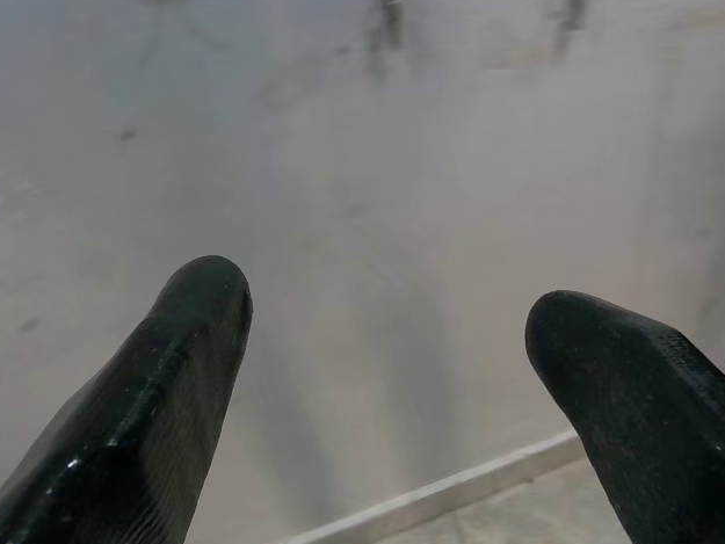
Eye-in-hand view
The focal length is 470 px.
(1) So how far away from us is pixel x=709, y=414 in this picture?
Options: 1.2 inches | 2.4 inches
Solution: 2.4 inches
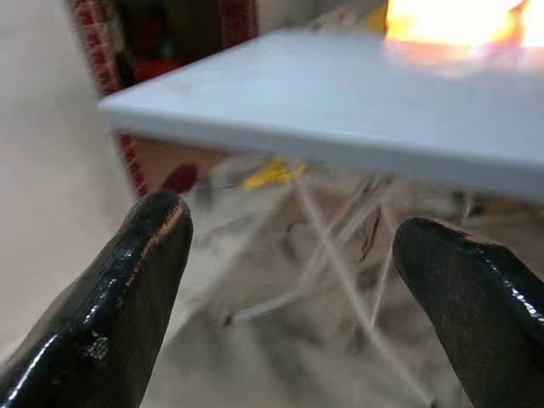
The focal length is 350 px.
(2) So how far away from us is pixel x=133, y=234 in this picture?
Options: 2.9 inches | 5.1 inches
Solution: 2.9 inches
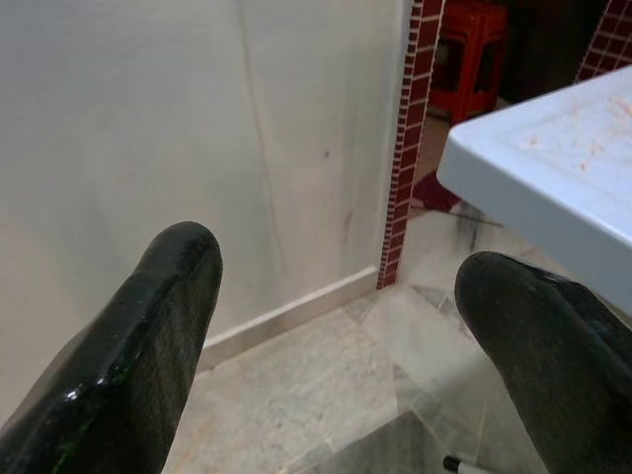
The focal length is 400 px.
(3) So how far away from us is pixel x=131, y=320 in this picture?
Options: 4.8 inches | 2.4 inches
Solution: 2.4 inches
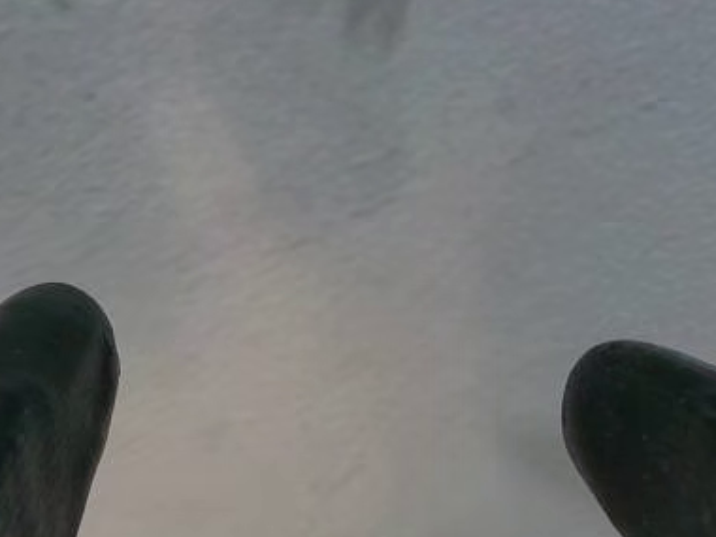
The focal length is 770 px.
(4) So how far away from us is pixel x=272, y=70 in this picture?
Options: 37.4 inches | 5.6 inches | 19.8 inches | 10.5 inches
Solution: 5.6 inches
